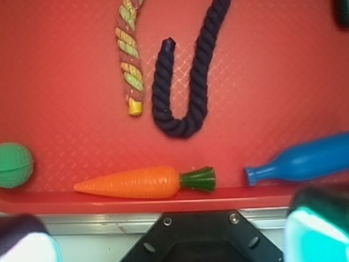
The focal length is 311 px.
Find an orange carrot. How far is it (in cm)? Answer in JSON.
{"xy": [131, 182], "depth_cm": 27.7}
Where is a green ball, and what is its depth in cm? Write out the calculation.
Position in the image: (9, 166)
Endpoints: (9, 143), (9, 188)
Apparent size = 188 - 143 = 45 px
Real size: about 4.1 cm
Depth = focal length * real size / apparent size = 311 * 4.1 / 45 = 28.3 cm
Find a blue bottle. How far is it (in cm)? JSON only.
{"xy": [308, 159], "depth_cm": 27.0}
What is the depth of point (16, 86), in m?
0.30
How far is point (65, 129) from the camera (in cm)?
29.6
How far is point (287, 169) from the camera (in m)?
0.27
